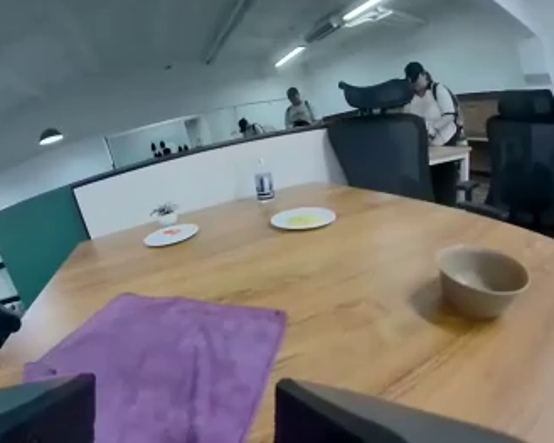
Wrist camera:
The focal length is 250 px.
range to the spot at pixel (202, 300): 35 centimetres.
range to the spot at pixel (71, 191): 71 centimetres.
range to the spot at pixel (359, 376): 22 centimetres.
range to the spot at pixel (322, 285): 37 centimetres.
